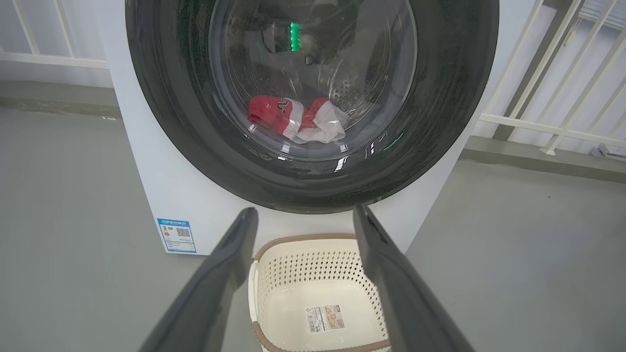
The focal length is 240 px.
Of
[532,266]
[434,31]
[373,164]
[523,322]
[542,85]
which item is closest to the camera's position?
[434,31]

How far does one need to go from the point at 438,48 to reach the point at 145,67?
1.183ft

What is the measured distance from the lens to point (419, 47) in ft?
0.99

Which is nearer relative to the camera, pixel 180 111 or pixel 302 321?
pixel 180 111

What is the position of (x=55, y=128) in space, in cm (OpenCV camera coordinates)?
(-102.3, -17.2, 90.1)

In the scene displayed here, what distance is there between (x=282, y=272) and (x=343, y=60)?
1.408 feet

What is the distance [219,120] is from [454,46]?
1.083 feet

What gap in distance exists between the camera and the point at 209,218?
48.0 centimetres

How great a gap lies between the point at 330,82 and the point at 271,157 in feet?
0.56

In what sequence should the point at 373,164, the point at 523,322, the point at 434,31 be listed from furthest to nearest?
the point at 523,322
the point at 373,164
the point at 434,31

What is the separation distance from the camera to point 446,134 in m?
0.34

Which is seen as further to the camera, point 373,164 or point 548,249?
point 548,249

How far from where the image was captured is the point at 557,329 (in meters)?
0.51

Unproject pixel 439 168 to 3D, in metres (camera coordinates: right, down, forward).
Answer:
(0.232, -0.005, 0.428)

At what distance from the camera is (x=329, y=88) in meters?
0.43

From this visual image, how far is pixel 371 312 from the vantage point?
0.50 m

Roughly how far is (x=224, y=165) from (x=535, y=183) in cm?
136.6

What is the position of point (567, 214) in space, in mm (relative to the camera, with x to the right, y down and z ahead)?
(1007, 168, 886)

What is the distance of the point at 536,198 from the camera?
95.2 centimetres

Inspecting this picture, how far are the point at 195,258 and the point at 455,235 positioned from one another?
737 millimetres

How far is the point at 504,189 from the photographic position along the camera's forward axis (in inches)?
38.49

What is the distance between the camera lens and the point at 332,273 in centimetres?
54.6

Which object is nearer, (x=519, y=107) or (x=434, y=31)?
(x=434, y=31)
